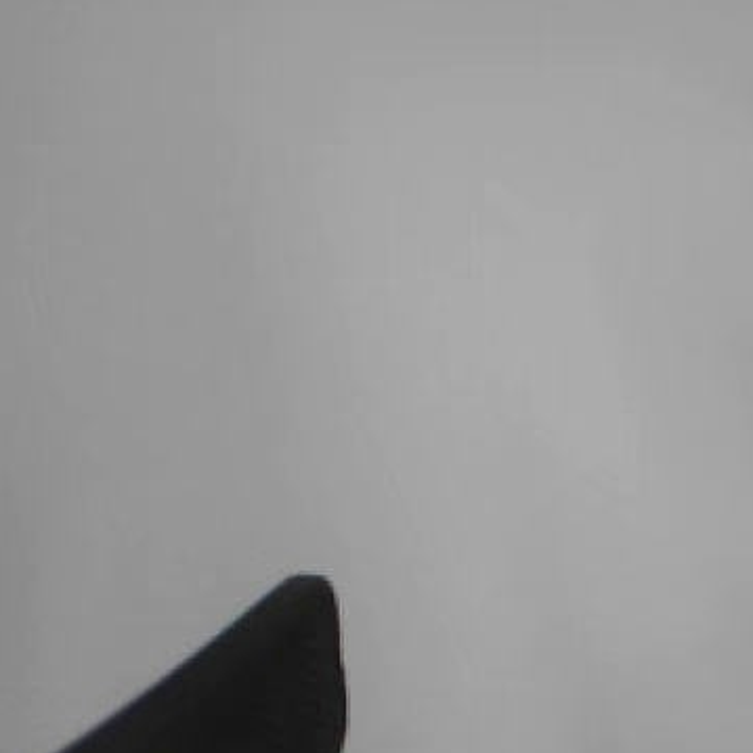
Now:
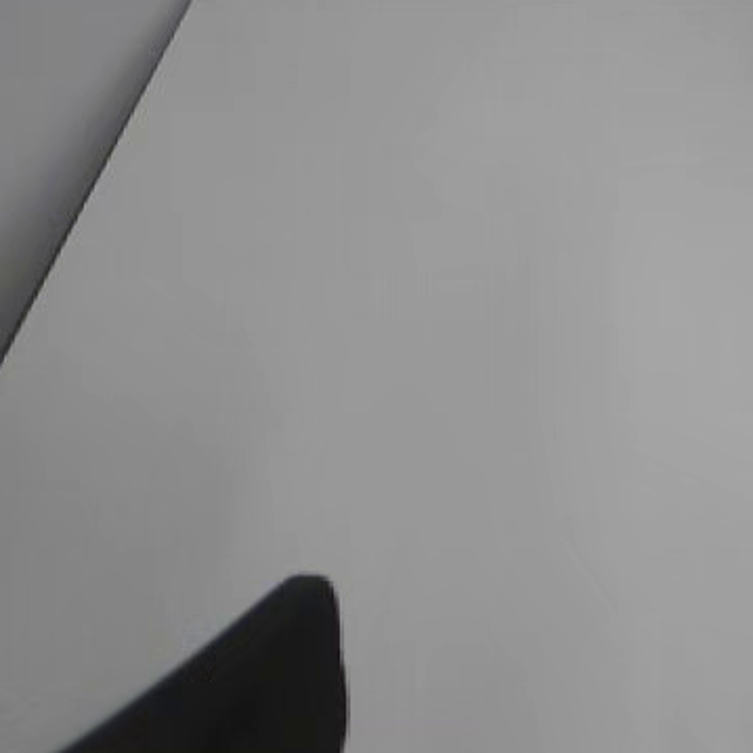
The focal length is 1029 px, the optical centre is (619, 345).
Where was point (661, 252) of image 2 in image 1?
[367, 192]
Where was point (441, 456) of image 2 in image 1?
[171, 470]
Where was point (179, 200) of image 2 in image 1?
out of view
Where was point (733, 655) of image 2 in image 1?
[528, 591]
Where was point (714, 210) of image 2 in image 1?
[414, 135]
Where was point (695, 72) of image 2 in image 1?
out of view
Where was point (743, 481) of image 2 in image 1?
[503, 413]
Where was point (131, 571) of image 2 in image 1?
out of view
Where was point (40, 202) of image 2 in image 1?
out of view
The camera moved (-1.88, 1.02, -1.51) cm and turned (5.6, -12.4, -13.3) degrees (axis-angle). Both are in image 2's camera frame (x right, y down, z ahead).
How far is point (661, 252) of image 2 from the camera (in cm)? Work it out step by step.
Match in image 1: (367, 192)
Lens distortion: small
Corrected for the turn = (367, 192) rotated by (-5.6, 12.4, 13.3) degrees = (623, 269)
Parallax in x = 623 - 661 = -38 px
Pixels from centre = 623 - 619 = 4 px
Depth = (focal length * move right - pixels from centre * move ahead) / parallax = (1029 * (-1.88) - 4 * (-1.51)) / (-38) = (-1934.52 - (-6.04)) / (-38) = -1928.48 / (-38) = 50.7 cm
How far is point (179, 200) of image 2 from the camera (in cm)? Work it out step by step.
Match in image 1: out of view, so can't triangulate
Estimated depth ≈ 53.8 cm
